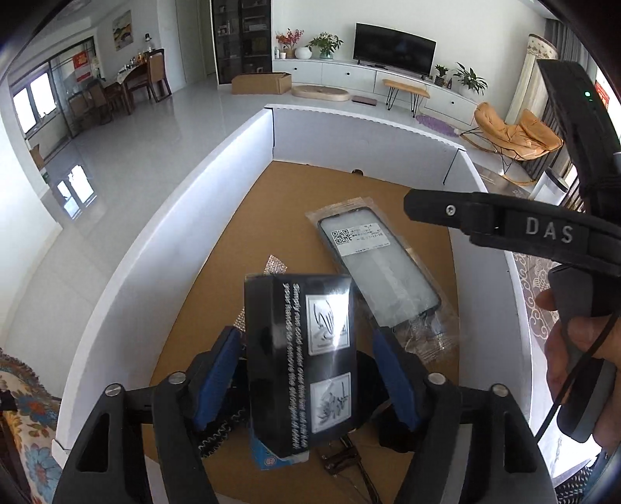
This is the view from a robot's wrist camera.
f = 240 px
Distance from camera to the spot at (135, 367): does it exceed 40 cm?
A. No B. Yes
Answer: A
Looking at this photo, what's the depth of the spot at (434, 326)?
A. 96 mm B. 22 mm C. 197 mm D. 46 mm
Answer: C
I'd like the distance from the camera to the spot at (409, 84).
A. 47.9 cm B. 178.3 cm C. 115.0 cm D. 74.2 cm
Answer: B
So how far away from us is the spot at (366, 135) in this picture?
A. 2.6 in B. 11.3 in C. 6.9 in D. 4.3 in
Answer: B
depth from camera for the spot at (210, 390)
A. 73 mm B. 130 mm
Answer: A
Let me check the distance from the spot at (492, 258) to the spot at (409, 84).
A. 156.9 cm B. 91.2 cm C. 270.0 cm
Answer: C
